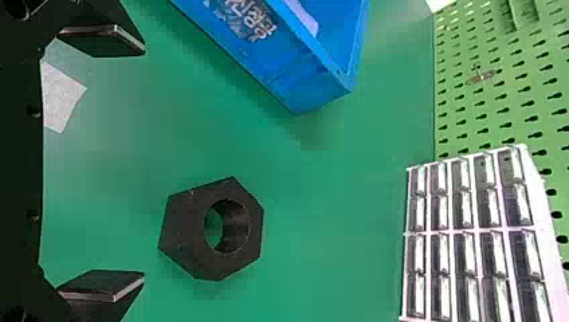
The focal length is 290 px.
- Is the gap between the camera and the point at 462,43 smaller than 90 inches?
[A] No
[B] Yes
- [B] Yes
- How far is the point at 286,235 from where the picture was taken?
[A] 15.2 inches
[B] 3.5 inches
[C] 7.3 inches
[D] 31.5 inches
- [A] 15.2 inches
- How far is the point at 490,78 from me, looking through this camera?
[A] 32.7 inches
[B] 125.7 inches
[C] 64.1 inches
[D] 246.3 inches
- [A] 32.7 inches
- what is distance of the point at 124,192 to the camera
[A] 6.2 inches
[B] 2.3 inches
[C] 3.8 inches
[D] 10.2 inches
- [D] 10.2 inches
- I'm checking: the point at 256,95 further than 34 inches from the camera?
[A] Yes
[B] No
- [B] No
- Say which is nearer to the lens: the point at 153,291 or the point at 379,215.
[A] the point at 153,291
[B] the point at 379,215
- [A] the point at 153,291
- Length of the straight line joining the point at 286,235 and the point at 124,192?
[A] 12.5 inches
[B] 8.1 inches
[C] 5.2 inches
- [B] 8.1 inches
